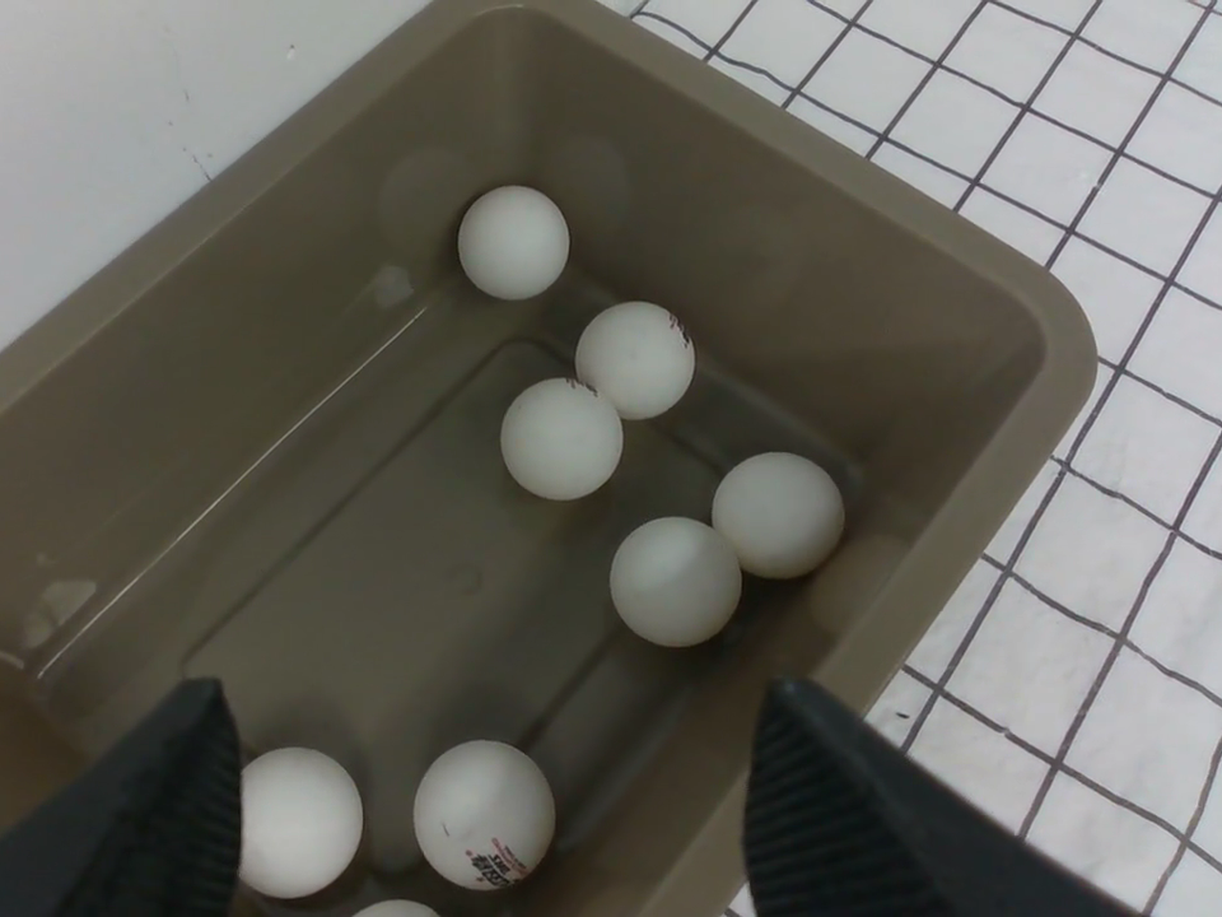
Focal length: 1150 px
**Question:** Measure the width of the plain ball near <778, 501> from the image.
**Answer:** 1.5 in

